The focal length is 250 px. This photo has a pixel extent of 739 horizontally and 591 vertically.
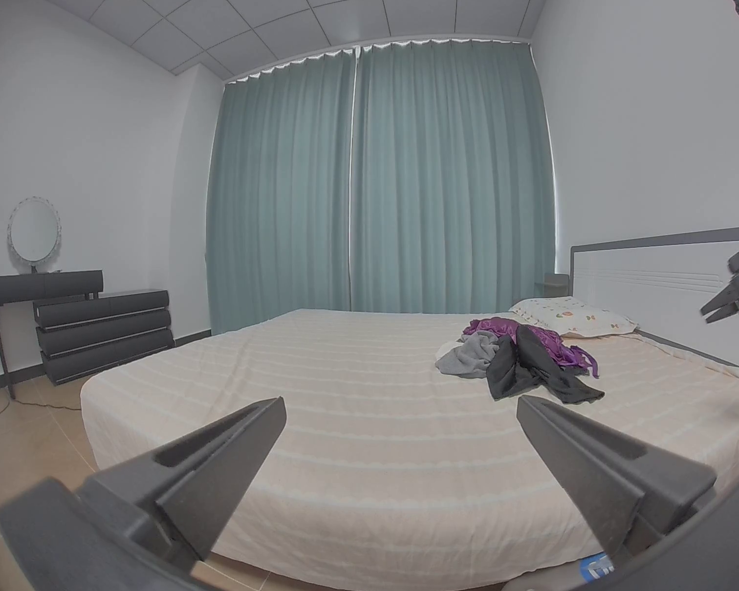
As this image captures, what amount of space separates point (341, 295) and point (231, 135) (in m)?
2.09

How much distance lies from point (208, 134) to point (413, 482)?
330.3cm

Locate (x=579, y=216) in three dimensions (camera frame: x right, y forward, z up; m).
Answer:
(1.381, 1.282, 0.516)

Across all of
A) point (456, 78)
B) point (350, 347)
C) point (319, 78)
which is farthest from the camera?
point (319, 78)

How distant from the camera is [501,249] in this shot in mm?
1790

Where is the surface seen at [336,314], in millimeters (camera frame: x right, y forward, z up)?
(-227, 1722, -126)

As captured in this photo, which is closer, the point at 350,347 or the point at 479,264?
the point at 350,347

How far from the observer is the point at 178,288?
7.151 ft

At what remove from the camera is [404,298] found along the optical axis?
199.7 cm

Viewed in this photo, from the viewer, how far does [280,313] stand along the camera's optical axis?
2291 millimetres

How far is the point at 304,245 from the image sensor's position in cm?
214.6

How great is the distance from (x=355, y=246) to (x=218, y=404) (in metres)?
1.65

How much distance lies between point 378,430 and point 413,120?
7.222 feet

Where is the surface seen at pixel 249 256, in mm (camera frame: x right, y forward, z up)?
(-1154, 2310, 354)

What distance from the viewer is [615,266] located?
932 mm

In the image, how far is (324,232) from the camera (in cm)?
208.8

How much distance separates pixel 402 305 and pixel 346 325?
0.74 meters

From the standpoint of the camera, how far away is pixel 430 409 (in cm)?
54.2

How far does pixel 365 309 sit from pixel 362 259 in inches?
16.02

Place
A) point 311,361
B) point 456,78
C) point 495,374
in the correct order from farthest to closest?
1. point 456,78
2. point 311,361
3. point 495,374

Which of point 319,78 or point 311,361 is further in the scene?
point 319,78

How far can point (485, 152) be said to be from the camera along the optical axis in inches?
66.96

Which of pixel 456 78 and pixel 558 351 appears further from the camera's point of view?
pixel 456 78
